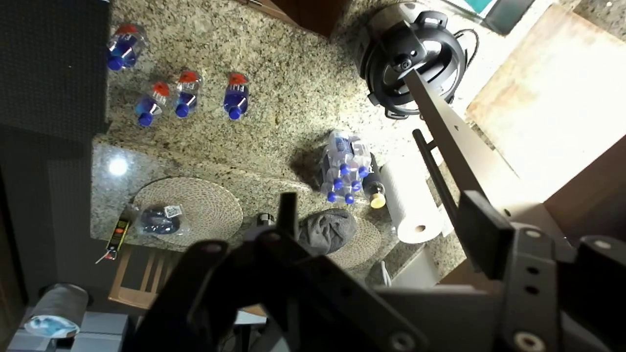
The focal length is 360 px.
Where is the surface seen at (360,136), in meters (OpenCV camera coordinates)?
(0.156, -0.139, 1.243)

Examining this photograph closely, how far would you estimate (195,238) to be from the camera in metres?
1.392

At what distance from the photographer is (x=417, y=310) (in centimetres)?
8.9

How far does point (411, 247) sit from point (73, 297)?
3216mm

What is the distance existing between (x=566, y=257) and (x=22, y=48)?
1620 millimetres

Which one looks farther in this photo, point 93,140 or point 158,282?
point 158,282

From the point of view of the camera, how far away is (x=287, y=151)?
1.266 meters

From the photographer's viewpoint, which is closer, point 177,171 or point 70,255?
point 177,171

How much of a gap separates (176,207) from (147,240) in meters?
0.257

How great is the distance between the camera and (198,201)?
124.9cm

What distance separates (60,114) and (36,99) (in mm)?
92

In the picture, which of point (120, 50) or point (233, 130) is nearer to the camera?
point (120, 50)

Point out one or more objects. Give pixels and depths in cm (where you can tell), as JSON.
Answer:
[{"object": "slim bar handle", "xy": [435, 171], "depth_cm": 40.9}, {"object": "pressure cooker", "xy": [413, 63]}]

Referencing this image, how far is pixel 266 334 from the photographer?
295.8 cm

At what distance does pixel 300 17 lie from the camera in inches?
42.34

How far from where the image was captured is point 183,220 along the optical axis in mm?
1312

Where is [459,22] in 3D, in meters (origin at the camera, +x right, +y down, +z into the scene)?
(0.406, -0.435, 1.009)

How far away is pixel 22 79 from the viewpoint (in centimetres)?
131.6
